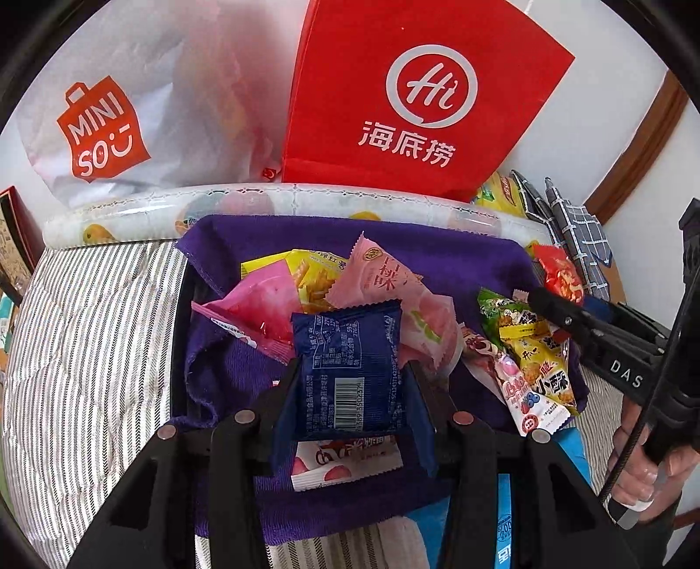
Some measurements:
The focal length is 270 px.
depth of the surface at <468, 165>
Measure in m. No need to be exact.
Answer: 0.24m
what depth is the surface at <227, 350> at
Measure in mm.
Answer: 157mm
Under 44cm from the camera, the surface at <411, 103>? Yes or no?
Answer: Yes
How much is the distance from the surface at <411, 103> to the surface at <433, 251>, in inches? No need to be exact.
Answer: 6in
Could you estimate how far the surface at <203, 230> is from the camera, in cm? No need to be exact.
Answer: 17cm
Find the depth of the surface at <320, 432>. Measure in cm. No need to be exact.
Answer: 10cm
